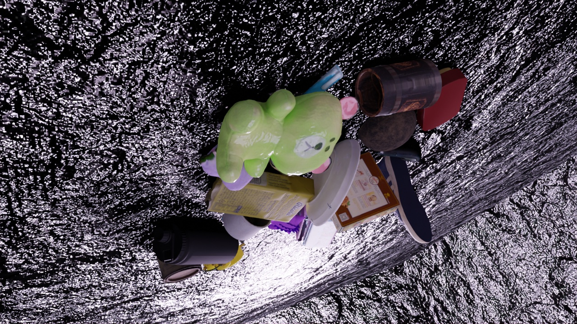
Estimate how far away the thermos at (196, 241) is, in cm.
86.7
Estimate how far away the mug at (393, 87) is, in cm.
66.4
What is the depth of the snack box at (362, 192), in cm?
90.6
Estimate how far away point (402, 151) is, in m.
0.92
